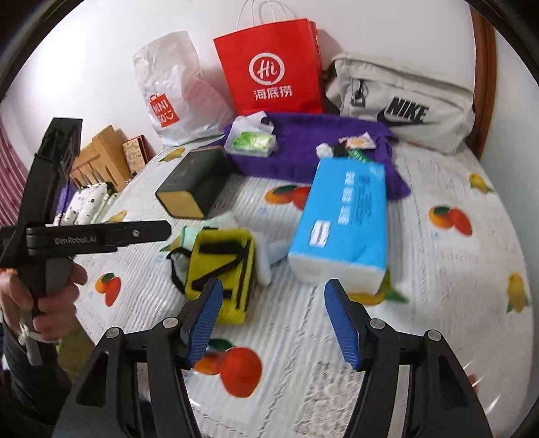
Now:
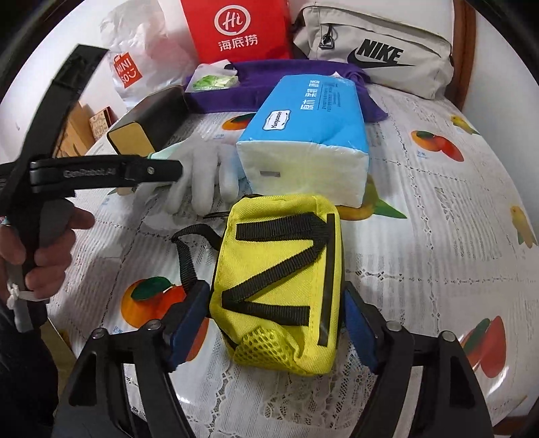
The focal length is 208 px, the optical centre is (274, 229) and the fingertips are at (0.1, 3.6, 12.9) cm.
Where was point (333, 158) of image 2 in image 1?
[359, 272]
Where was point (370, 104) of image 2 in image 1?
[396, 181]
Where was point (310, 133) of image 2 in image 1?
[345, 254]
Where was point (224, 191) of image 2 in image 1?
[267, 273]
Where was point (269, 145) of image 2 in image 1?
[313, 261]
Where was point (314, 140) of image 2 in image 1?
[347, 259]
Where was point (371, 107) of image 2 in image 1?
[396, 185]
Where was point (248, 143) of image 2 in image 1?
[297, 257]
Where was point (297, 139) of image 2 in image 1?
[335, 259]
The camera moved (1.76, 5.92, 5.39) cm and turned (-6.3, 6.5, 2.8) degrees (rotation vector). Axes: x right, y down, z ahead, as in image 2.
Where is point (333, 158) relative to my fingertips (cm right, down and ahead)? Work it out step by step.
Match in image 1: (359, 272)
Lens distortion: too large to triangulate
Depth by eye ≈ 12.0 cm
Right of the camera ≈ 3.7 cm
Down from the camera ≈ -4.4 cm
From the fingertips = (right, down, depth) − fingertips = (3.7, -4.4, 12.0) − (0.1, 3.6, 12.9) = (3.6, -8.0, -0.9) cm
If I closed now, would that point be between the fingertips? no
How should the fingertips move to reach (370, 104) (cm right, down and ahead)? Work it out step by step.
Match in image 1: (396, 181)
Lens distortion: too large to triangulate
Depth by eye ≈ 21.8 cm
Right of the camera ≈ 12.9 cm
Down from the camera ≈ -16.6 cm
From the fingertips = (right, down, depth) − fingertips = (12.9, -16.6, 21.8) − (0.1, 3.6, 12.9) = (12.8, -20.2, 8.9) cm
If I closed now, would that point be between the fingertips? no
